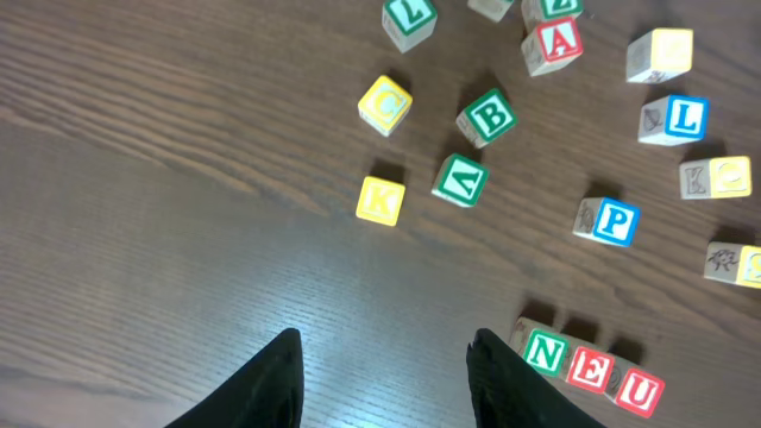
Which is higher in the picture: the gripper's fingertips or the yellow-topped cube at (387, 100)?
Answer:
the yellow-topped cube at (387, 100)
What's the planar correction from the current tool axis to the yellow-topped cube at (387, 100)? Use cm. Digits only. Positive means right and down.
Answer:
(0.3, -2.3)
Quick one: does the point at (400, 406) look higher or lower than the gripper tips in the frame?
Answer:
lower
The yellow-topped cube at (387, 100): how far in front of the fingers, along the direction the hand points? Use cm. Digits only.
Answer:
21.6
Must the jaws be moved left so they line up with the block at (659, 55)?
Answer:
no
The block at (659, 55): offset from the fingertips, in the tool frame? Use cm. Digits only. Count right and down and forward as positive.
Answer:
(20.4, -5.4, 23.5)
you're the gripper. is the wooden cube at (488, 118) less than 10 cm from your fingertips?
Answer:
no
